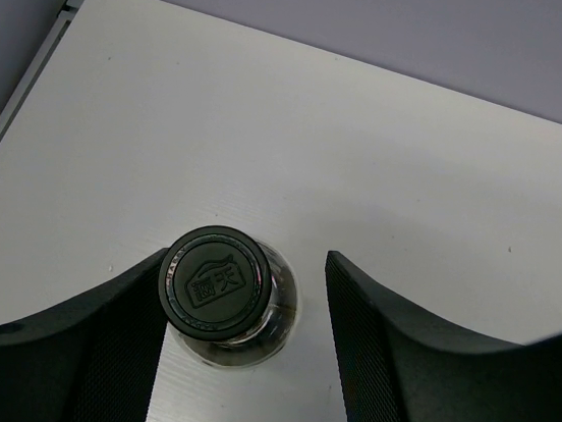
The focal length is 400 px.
> Tell me how far into the scene pixel (38, 133) sits, measured from the camera.
14.7 in
> what is distance between pixel (38, 133) and pixel (89, 192)
3.3 in
> What's the range from the camera to pixel (164, 359)?
12.7 in
> what depth is pixel (371, 254) at
14.0 in
